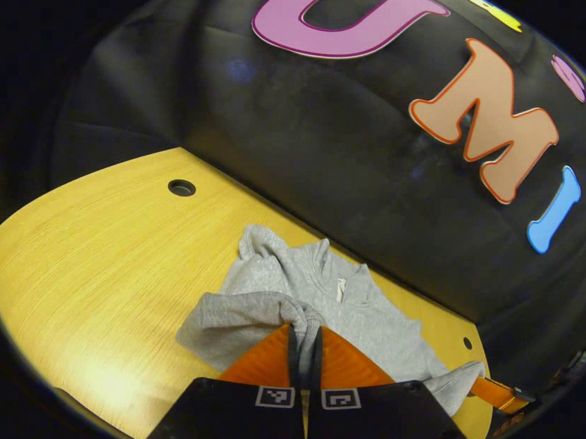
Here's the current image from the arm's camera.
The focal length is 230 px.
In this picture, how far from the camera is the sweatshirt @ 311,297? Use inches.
about 11.4 inches
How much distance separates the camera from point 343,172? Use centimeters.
about 37.6 centimeters
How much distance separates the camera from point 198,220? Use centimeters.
about 33.7 centimeters
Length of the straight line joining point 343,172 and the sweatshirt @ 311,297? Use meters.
about 0.239 meters
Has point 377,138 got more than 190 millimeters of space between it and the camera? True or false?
true
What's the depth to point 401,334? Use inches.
about 12.0 inches
